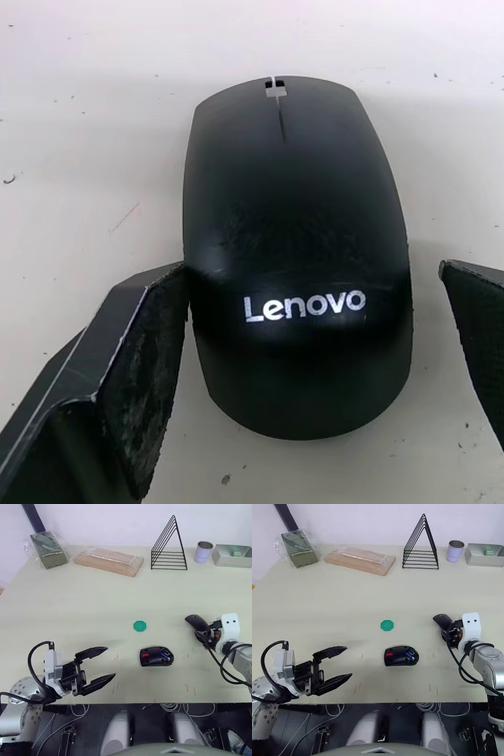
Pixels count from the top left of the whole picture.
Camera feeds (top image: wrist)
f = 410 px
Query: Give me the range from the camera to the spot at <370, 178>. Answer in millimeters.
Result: About 102 mm.
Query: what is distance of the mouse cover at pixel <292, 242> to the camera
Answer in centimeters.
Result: About 9.1 cm.
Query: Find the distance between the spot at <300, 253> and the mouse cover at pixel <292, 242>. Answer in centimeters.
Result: About 0.3 cm.
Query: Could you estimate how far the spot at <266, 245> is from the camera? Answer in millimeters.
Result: About 92 mm.
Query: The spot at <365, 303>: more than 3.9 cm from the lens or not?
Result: Yes.
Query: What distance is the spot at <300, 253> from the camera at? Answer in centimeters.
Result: About 9.0 cm.
